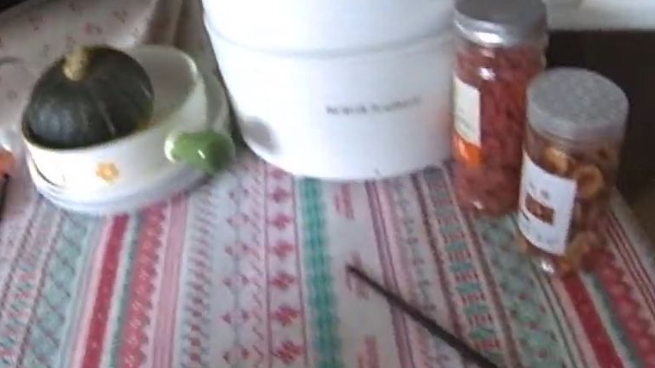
To tow the green squash toward the nearer side edge of the picture, do you pull it right?

no

Which half of the photo would you search to find the green squash, right or left?

left

